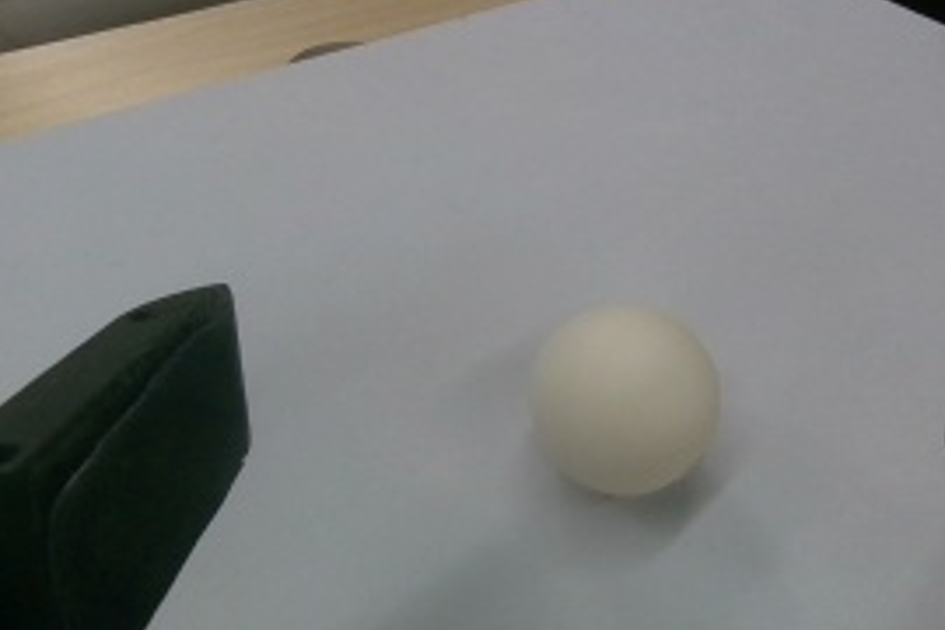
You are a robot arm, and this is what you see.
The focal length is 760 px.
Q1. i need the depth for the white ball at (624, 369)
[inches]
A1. 5.7in

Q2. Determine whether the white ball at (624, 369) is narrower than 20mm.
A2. no

